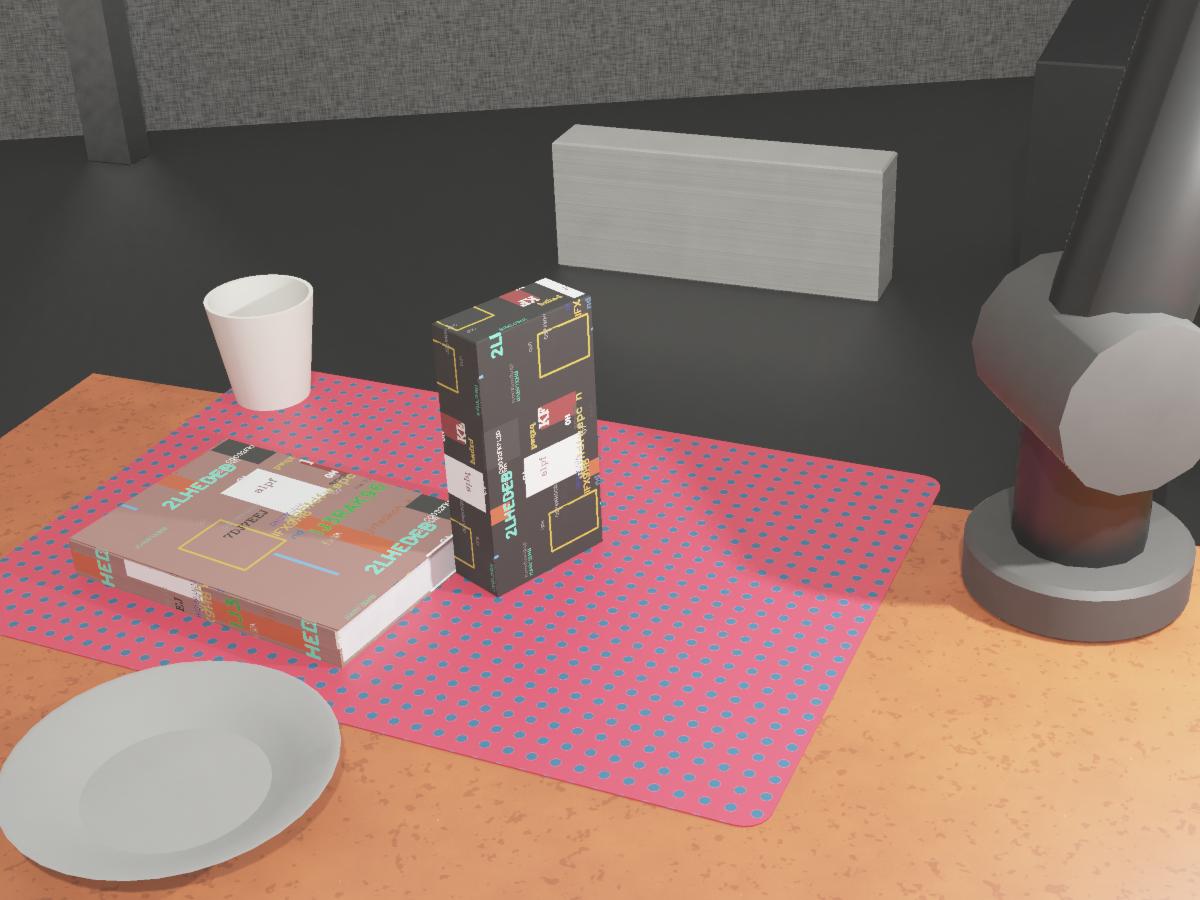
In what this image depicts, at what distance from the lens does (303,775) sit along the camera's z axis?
862mm

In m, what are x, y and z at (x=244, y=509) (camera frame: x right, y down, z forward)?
(-0.225, 0.038, 1.072)

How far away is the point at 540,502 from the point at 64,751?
0.996 ft

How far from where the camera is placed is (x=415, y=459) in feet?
3.851

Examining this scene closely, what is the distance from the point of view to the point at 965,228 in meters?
3.594

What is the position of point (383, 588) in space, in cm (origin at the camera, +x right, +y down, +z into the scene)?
(-12.6, 8.1, 98.6)

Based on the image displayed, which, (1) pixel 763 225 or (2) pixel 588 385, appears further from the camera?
(1) pixel 763 225

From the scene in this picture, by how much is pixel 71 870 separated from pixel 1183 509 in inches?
83.02

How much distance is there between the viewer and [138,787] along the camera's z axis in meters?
0.874

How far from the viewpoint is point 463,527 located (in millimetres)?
1018

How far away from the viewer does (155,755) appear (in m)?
0.896

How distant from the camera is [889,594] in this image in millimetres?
1007

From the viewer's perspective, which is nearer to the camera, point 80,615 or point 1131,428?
point 1131,428

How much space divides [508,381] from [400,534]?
136mm

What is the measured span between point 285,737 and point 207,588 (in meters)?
0.139

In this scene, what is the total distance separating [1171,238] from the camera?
0.869 metres

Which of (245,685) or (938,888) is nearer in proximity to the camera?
(938,888)
